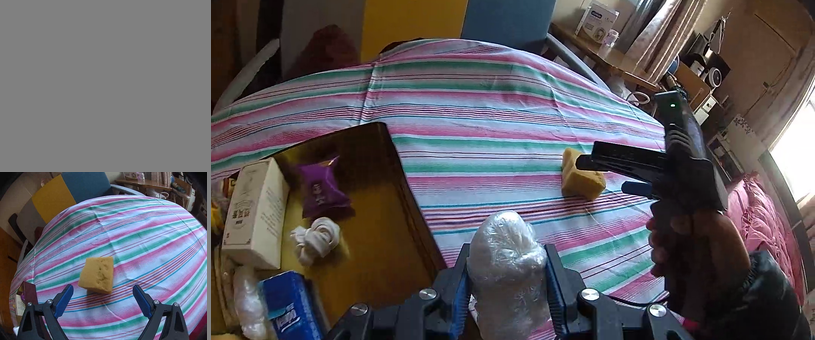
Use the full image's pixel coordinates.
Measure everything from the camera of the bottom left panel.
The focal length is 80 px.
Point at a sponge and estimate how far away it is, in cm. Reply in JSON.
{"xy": [97, 275], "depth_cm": 13.8}
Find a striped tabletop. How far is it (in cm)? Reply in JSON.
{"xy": [142, 236], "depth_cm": 18.2}
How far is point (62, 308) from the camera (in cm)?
7.1
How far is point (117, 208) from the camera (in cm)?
24.7
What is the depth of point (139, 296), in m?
0.086
